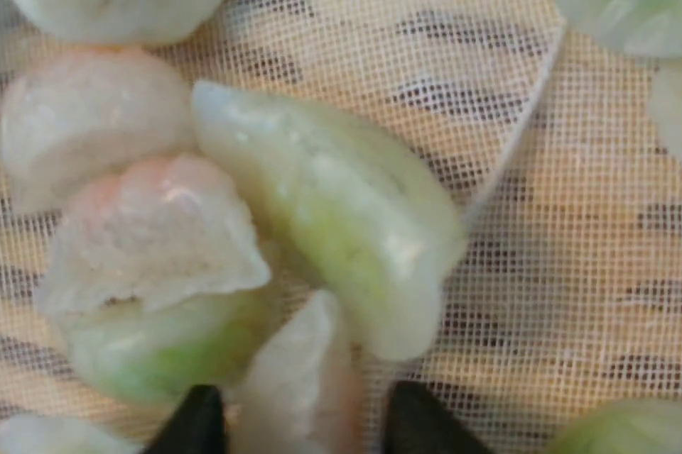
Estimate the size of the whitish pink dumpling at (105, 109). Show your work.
Real span: about 3.6 cm
Opposite edges: (0, 156), (182, 76)
Span in the image = sqrt((182 - 0)^2 + (156 - 76)^2) = 199 px
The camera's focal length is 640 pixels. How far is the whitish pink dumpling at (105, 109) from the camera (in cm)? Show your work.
Distance = focal length * real span / span in the image = 640 * 3.6 / 199 = 11.6 cm
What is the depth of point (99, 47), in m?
0.119
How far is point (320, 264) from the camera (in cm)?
10.7
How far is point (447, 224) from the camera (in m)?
0.101
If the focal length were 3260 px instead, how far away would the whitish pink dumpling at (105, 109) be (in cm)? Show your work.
Distance = focal length * real span / span in the image = 3260 * 3.6 / 199 = 59.0 cm
